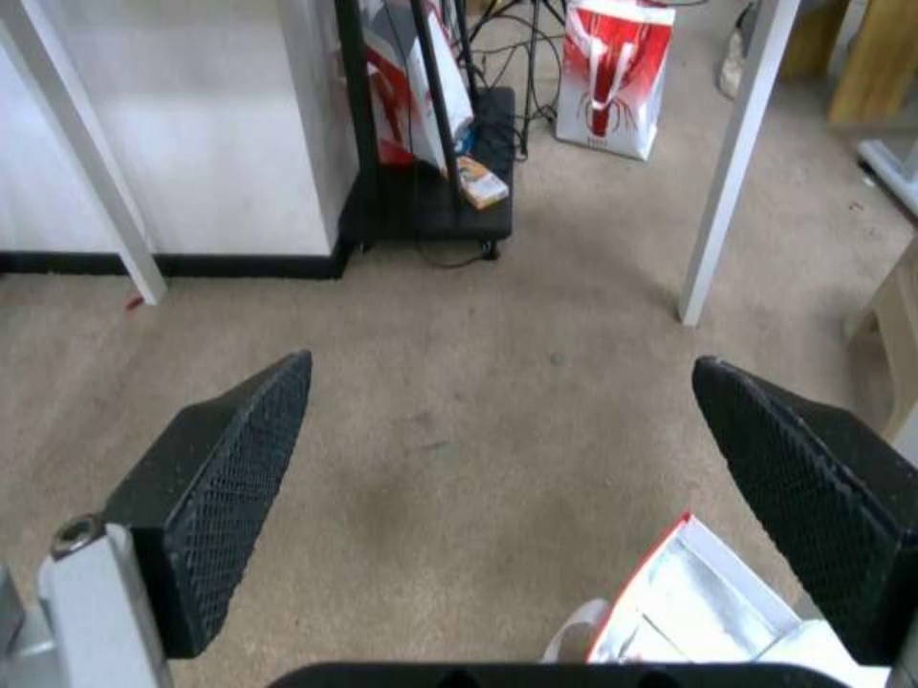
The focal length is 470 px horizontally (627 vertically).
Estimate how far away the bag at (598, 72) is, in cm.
131.2
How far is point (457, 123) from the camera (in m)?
1.163
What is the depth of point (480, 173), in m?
1.165
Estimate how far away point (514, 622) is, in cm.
63.0
